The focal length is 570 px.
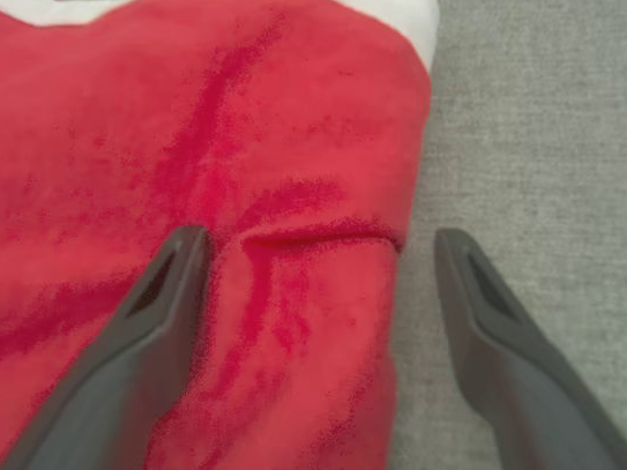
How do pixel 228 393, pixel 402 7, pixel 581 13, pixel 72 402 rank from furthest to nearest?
pixel 581 13
pixel 402 7
pixel 228 393
pixel 72 402

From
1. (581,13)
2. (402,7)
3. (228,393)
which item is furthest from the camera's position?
(581,13)

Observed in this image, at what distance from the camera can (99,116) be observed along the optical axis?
10.5cm

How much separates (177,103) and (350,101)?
0.108ft

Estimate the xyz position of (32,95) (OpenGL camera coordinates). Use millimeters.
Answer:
(-53, 27, -106)

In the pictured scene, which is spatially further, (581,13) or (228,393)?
(581,13)

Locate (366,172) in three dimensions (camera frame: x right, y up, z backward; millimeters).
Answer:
(10, 11, -102)

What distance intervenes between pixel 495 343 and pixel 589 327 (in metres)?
0.029

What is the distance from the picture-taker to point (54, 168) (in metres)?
0.104

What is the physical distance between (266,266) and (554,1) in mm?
117

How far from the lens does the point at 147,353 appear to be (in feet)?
0.265

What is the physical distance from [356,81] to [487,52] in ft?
0.192

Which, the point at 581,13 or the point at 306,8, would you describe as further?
the point at 581,13

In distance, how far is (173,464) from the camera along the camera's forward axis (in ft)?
0.287

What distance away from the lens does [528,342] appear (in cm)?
8.2

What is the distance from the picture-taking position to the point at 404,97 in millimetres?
108

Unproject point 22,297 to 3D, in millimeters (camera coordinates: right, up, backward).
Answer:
(-49, -11, -96)

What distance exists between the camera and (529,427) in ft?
0.235

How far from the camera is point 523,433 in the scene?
72 millimetres

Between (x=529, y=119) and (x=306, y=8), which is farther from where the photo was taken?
(x=529, y=119)

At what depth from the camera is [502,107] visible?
135 millimetres

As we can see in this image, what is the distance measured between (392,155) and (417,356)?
1.43 inches
